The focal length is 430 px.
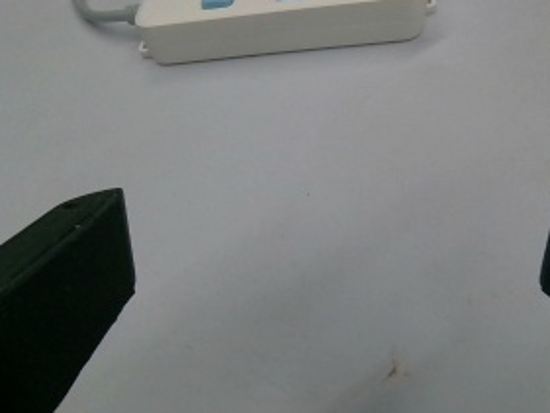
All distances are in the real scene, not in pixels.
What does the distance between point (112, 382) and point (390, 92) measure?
0.599 feet

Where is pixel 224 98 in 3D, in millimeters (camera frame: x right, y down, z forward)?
(-28, -60, 239)

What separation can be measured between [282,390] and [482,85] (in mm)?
174

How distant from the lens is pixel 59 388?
73 mm

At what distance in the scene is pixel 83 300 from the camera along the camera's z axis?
78mm

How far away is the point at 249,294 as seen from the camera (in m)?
0.172

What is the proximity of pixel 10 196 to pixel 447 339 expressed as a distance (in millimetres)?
221

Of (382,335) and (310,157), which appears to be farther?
(310,157)

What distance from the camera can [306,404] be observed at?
14.6cm

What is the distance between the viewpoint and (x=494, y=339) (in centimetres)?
14.5

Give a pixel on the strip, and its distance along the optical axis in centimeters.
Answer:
[282, 8], 22.8 centimeters

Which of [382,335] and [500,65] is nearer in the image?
[382,335]

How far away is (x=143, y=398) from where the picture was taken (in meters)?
0.159

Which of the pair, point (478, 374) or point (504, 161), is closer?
point (478, 374)

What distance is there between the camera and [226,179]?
20.8 cm

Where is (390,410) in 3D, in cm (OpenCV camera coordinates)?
(3.9, 6.8, 14.0)

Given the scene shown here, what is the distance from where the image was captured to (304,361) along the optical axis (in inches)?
6.07

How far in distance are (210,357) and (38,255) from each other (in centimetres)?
10.5
